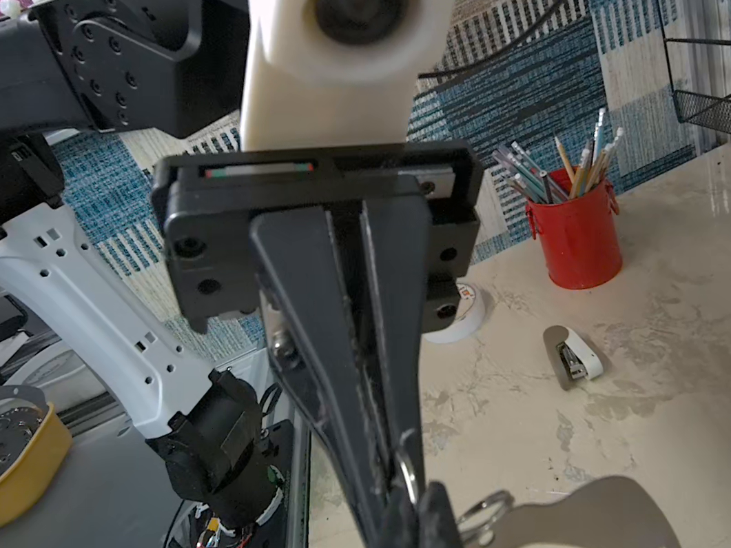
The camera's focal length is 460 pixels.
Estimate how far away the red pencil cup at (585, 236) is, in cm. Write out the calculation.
Actual size ≈ 8.4 cm
Edges: (543, 249), (614, 228)
Size in pixels = sqrt((614 - 543)^2 + (249 - 228)^2) = 74 px
Distance = focal length * actual size / size in pixels = 460 * 8.4 / 74 = 52.2 cm
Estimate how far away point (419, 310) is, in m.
0.129
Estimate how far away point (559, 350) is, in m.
0.470
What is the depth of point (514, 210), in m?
0.767
